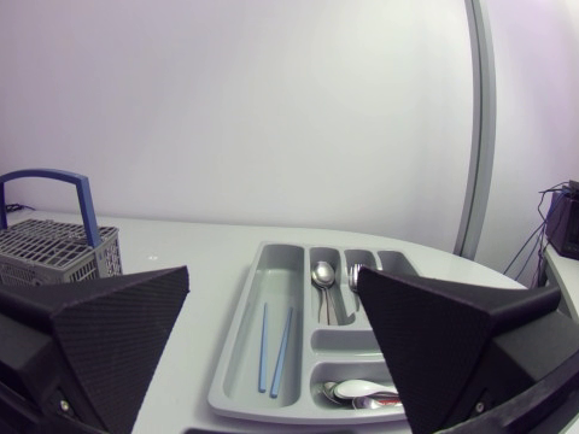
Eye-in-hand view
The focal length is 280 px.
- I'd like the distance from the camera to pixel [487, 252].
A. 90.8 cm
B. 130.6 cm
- A.
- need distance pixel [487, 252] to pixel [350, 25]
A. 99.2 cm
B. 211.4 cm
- A.
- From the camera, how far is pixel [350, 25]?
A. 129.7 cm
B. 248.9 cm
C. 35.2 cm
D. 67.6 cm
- D.
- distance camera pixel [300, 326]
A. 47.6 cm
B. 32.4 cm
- B.
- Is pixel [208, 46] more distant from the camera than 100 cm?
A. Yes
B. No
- B.
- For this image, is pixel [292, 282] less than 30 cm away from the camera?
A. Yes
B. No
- B.
